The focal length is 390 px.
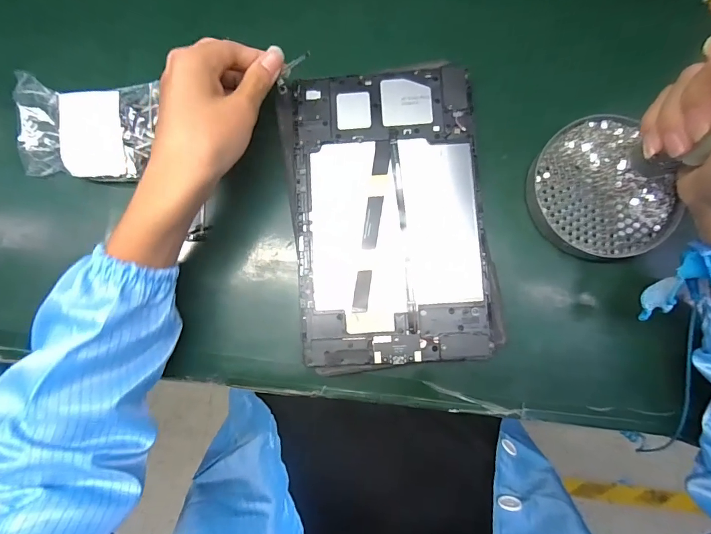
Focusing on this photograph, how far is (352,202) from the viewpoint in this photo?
0.322m

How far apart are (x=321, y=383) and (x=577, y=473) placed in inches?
41.53

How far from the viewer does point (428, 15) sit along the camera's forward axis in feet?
1.281

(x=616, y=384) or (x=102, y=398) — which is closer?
(x=102, y=398)

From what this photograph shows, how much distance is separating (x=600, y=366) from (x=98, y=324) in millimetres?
363

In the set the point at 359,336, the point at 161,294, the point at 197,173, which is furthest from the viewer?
the point at 359,336

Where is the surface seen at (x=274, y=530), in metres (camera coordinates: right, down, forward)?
(-0.063, 0.204, 0.305)

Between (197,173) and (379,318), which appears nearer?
(197,173)

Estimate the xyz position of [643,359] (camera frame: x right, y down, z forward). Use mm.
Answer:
(224, 72, 307)

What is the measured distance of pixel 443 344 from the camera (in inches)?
11.97

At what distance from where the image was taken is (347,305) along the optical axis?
1.030 ft

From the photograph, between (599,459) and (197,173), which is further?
(599,459)

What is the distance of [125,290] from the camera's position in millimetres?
250

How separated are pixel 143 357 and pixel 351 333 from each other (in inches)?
6.00

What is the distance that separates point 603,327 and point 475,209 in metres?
0.143

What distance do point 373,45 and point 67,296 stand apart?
13.77 inches

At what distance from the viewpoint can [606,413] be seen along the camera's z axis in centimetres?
31.0

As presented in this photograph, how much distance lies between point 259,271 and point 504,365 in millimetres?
218

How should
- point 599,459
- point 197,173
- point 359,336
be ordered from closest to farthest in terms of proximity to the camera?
point 197,173 → point 359,336 → point 599,459

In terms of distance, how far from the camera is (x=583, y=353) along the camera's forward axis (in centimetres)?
32.1

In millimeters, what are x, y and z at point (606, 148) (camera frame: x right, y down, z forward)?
(203, -96, 319)

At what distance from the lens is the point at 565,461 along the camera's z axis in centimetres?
105.4

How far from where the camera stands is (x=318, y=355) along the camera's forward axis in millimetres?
308
